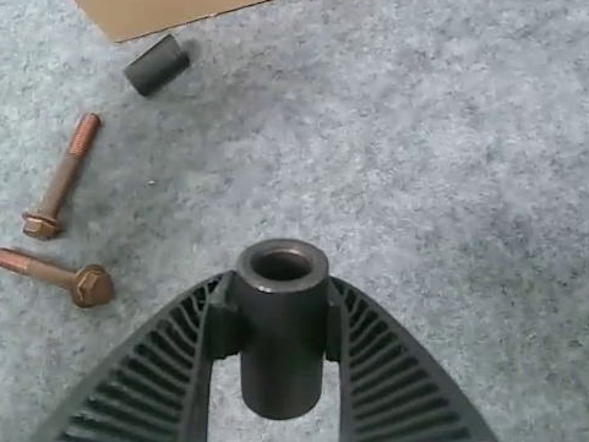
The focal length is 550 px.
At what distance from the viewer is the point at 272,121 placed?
0.919ft

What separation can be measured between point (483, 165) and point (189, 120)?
0.504 feet

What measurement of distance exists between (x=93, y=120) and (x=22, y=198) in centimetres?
5.8

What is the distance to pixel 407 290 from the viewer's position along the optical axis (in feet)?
0.75

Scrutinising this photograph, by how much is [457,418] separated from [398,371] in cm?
1.4

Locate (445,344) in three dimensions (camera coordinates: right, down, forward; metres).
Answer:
(0.059, 0.048, 0.217)

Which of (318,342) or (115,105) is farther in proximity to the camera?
(115,105)

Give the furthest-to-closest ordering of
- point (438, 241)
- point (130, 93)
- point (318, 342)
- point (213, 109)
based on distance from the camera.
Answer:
1. point (130, 93)
2. point (213, 109)
3. point (438, 241)
4. point (318, 342)

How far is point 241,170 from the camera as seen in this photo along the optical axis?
274 mm

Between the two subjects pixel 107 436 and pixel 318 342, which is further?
pixel 318 342

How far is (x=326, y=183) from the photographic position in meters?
0.26

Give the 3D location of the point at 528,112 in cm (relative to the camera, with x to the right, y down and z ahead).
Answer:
(10.4, -4.8, 24.1)

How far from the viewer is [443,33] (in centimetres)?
26.9

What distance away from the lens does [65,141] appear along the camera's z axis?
0.32m

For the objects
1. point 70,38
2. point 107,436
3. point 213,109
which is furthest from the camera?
point 70,38

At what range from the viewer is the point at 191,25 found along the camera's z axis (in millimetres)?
323

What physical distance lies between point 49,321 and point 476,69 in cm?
23.8

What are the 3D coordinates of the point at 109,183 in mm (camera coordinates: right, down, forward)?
(-98, -20, 296)

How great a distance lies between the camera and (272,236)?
0.840 feet

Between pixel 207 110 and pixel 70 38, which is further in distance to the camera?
pixel 70 38

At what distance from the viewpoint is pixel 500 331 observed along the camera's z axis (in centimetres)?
21.3

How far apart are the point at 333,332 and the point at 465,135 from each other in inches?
6.22

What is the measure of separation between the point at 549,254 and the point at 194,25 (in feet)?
0.76
